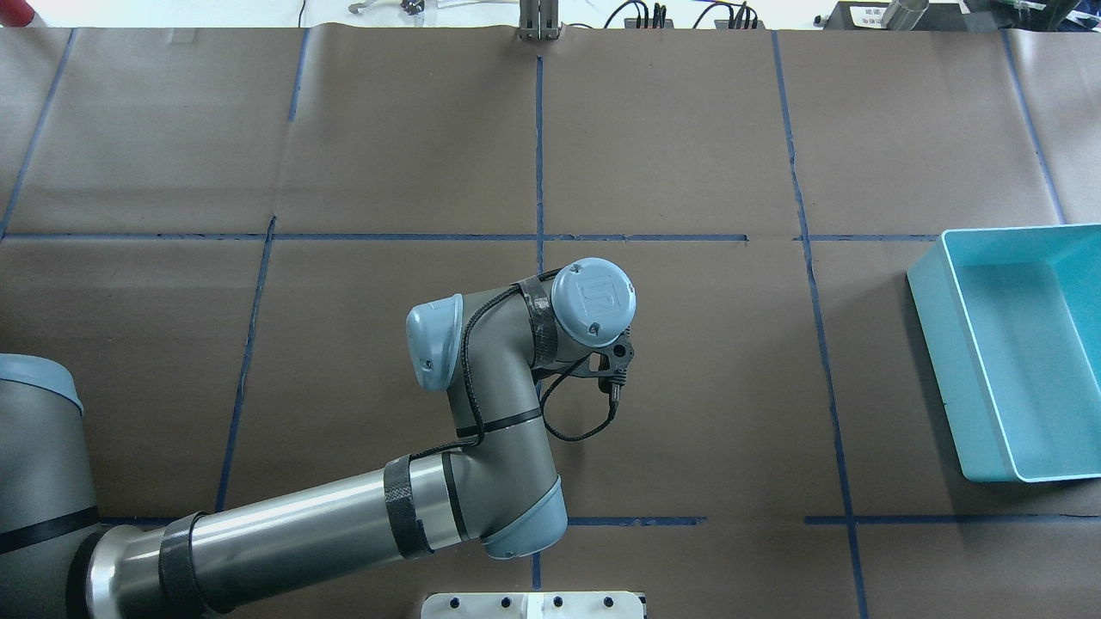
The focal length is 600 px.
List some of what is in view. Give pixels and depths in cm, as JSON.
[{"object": "red cylinder bottle", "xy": [13, 13], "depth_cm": 114.1}, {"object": "aluminium frame post", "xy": [538, 19], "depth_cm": 99.1}]
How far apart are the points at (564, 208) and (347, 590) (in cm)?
59.2
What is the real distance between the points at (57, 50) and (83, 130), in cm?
19.2
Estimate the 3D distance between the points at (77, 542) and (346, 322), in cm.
43.1
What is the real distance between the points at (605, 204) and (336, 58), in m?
0.520
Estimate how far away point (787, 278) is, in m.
0.880
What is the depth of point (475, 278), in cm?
87.4
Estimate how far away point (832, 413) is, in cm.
80.7
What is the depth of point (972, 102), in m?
0.984
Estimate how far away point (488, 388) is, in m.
0.490
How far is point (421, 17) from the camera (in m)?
1.172
